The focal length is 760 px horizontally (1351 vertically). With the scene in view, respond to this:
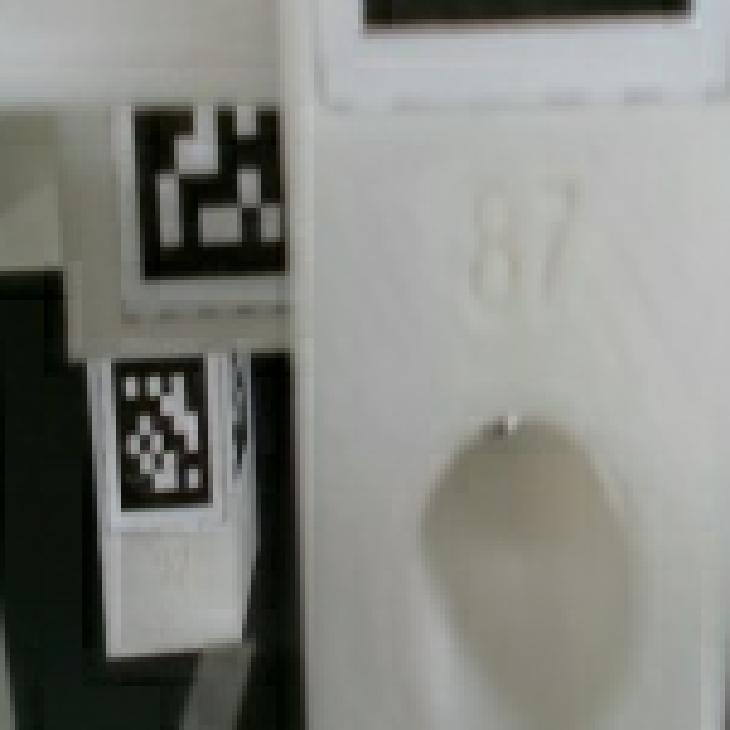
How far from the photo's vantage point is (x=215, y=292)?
10.4cm

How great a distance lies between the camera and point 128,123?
0.102 metres

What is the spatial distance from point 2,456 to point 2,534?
0.040 ft

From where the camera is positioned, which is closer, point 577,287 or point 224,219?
point 577,287

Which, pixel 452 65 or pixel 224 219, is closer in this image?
pixel 452 65

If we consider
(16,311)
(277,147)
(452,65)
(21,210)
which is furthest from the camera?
(16,311)

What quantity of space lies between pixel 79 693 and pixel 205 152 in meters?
0.149

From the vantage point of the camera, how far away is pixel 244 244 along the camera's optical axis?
103mm

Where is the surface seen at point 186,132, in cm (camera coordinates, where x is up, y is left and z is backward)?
(1.7, 2.3, -10.2)

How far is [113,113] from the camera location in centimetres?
10.2

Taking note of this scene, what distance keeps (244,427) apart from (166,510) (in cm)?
2.2

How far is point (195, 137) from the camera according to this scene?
0.102m

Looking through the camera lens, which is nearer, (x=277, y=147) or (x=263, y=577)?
(x=277, y=147)

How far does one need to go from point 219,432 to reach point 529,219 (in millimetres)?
137

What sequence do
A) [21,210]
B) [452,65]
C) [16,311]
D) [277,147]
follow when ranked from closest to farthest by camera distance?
[452,65] → [277,147] → [21,210] → [16,311]

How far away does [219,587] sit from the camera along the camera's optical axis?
0.612 ft

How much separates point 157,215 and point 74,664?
0.140 metres

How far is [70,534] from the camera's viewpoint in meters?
0.215

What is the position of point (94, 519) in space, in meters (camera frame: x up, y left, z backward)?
(-0.023, 0.072, -0.214)

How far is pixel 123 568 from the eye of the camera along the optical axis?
18.5 cm

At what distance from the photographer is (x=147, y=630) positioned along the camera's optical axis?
18.8cm

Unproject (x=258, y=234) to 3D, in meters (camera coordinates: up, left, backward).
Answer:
(0.010, 0.014, -0.103)

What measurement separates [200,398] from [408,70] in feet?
0.445
